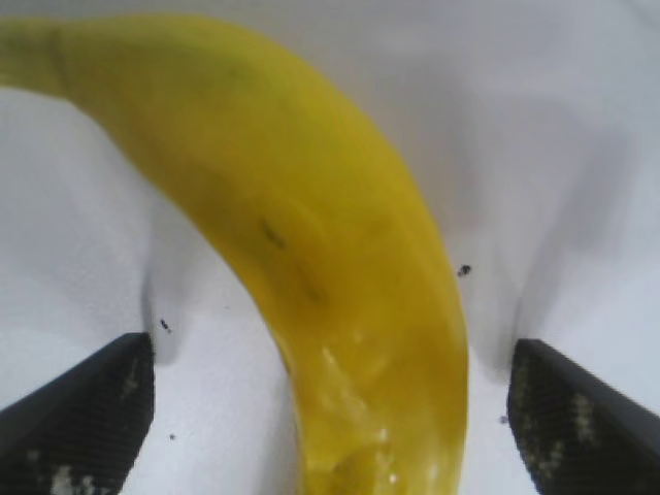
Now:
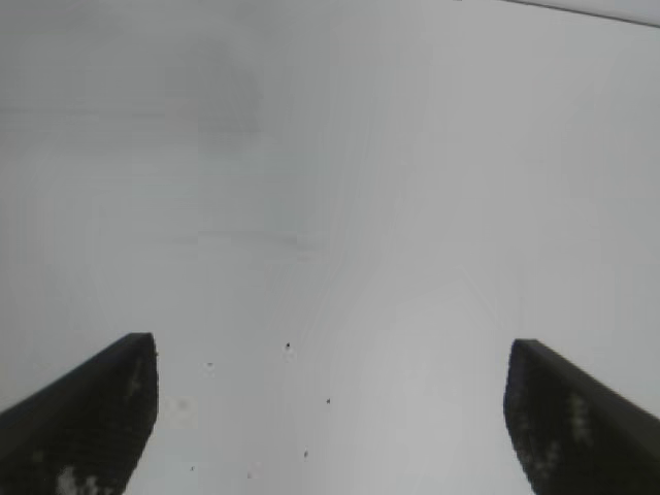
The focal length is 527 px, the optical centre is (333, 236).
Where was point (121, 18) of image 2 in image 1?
out of view
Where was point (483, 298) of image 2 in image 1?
out of view
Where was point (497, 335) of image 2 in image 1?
out of view
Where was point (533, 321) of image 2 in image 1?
out of view
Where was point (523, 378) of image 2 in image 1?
on the gripper
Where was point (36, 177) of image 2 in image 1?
out of view
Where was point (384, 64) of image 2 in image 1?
out of view
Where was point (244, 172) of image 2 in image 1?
out of view
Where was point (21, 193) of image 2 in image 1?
out of view
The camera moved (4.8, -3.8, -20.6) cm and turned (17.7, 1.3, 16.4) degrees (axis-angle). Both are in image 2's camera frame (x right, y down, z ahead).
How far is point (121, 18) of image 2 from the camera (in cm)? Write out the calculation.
Same point in image 1: out of view, so can't triangulate
Depth by eye ~ 31.9 cm
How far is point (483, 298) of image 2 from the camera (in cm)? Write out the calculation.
Same point in image 1: out of view, so can't triangulate
Depth by eye ~ 34.6 cm
